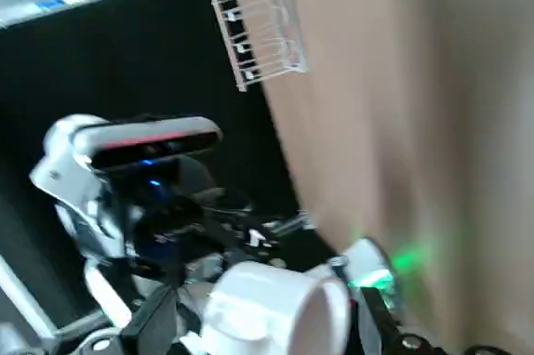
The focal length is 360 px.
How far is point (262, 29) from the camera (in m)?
1.158
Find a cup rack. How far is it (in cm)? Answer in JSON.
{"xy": [273, 35], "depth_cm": 108.3}
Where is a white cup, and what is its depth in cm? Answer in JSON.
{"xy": [275, 323], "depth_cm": 16.9}
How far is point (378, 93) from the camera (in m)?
0.701
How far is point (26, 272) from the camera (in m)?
1.341
